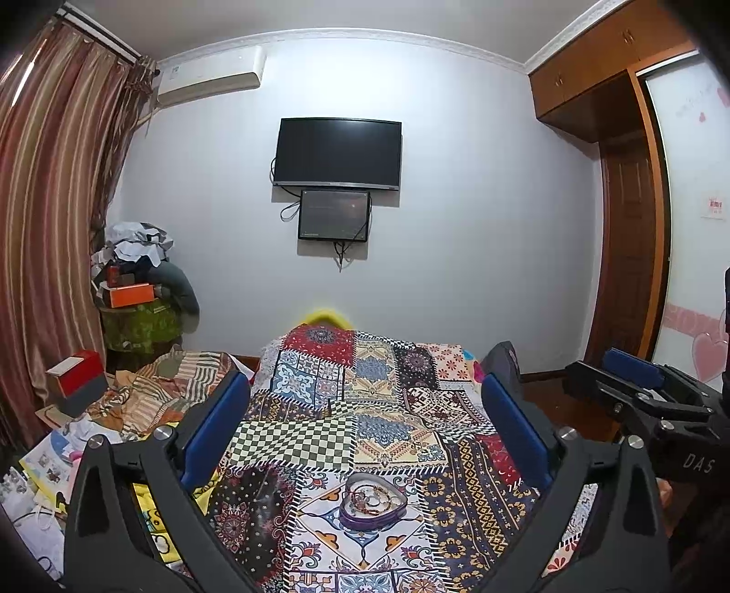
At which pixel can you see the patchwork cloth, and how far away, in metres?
(392,424), 0.540 metres

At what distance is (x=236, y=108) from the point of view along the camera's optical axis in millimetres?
1404

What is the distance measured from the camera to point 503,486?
350mm

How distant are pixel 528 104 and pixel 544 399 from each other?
2.185 meters

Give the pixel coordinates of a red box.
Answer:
[75, 378]

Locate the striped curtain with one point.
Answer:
[54,219]

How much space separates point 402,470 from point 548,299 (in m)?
1.870

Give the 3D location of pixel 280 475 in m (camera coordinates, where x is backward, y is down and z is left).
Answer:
(-0.378, 0.299, 0.141)

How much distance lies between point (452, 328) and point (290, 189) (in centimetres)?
132.6

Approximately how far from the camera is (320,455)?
1.424 ft

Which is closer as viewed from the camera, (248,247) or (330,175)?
(330,175)

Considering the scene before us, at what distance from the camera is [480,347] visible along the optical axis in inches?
70.26

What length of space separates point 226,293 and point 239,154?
0.888 metres

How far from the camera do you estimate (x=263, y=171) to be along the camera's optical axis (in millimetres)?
1499

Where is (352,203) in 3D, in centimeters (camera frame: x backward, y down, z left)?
(-149.9, -50.3, 7.5)

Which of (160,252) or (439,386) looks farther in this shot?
(160,252)

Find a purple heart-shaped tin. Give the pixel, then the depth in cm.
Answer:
(372, 501), 32.7 cm

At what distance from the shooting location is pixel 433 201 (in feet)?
5.214

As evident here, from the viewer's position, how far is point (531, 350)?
5.976 ft

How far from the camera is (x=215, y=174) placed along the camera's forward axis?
1.477 metres

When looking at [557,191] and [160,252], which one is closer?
[160,252]
